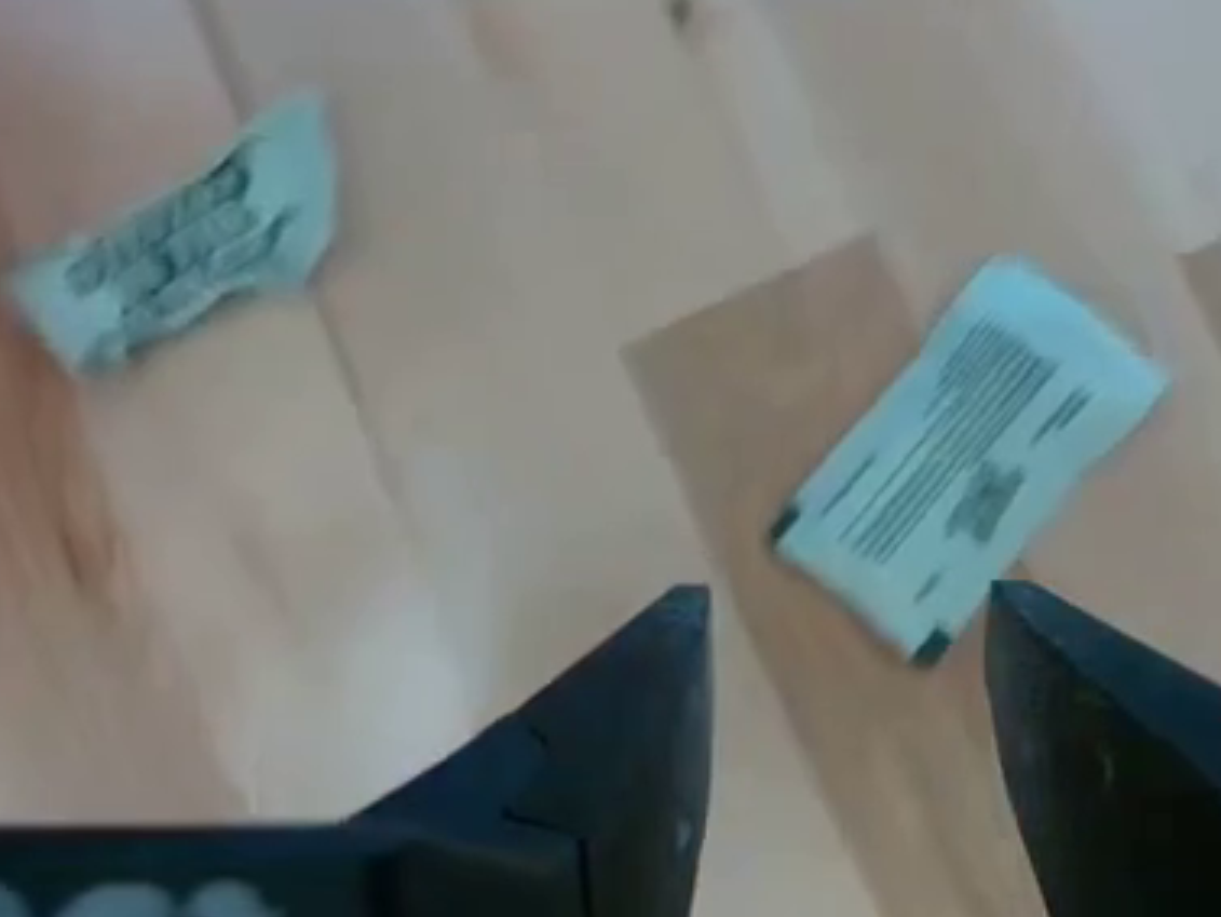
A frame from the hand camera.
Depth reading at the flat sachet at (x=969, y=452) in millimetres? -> 170 mm
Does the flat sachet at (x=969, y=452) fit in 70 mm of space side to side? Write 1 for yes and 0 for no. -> 1
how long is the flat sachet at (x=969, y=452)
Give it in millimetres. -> 63 mm
